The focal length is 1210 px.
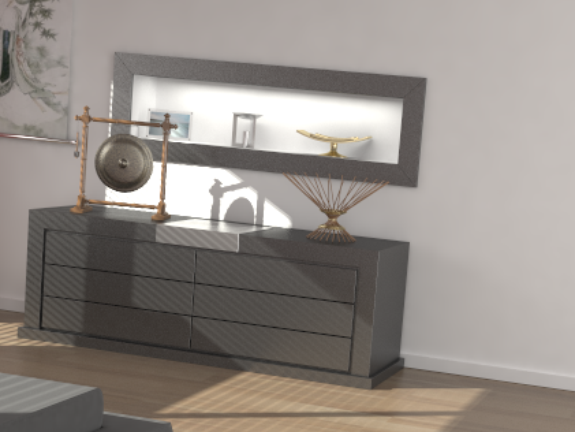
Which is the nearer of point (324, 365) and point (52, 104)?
point (324, 365)

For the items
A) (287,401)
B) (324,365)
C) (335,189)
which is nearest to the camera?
(287,401)

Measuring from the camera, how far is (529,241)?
18.1 feet

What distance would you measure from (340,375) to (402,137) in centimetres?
118

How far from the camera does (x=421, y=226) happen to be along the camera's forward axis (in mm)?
5695

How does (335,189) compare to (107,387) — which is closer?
(107,387)

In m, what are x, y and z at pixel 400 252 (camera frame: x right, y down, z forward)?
(0.52, 0.17, 5.53)

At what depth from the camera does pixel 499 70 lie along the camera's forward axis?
5.52m

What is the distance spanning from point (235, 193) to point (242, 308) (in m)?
0.79

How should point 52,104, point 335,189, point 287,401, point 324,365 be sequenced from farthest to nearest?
point 52,104 > point 335,189 > point 324,365 > point 287,401

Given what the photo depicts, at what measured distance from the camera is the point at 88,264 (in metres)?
5.70

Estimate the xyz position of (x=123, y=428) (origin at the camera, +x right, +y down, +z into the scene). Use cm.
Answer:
(-49, 64, 369)

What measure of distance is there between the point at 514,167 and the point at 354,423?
61.4 inches

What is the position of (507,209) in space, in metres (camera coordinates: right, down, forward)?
(1.02, -0.03, 5.54)

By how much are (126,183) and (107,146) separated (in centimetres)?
19

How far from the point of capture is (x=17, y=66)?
6392 mm

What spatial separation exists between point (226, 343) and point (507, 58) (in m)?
1.82

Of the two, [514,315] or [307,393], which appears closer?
[307,393]

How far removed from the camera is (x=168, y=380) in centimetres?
516

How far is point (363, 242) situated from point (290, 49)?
1.05m

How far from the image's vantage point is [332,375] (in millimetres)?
5283

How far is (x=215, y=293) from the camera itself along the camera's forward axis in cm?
548

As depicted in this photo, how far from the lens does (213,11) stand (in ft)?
19.7
